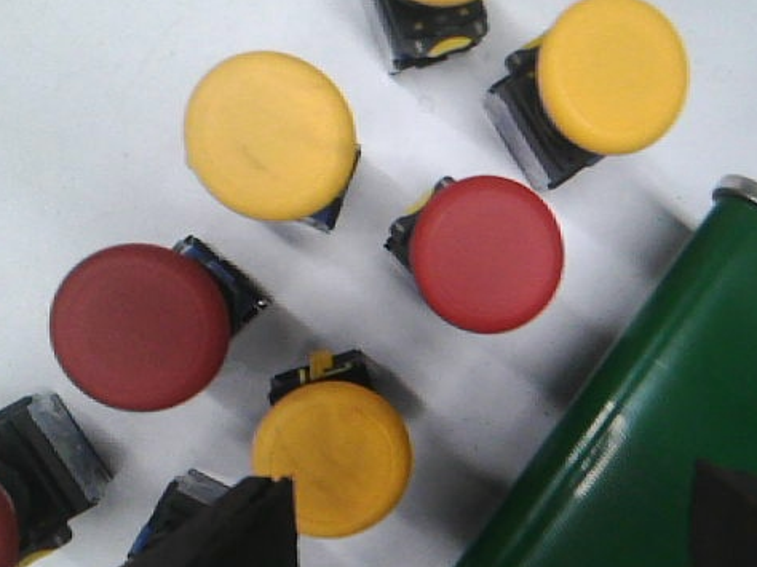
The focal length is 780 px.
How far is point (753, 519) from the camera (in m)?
0.10
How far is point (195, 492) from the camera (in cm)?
22.6
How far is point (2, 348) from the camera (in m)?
0.24
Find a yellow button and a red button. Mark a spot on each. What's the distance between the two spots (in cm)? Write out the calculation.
Yellow button: at (270, 133), depth ≈ 18.0 cm
Red button: at (486, 243), depth ≈ 19.3 cm
Gap across the image ≈ 5.5 cm
Depth gap = 19.3 - 18.0 = 1.3 cm
Straight-line distance = √(gap across the image² + depth gap²) = √(5.5² + 1.3²) = 5.7 cm
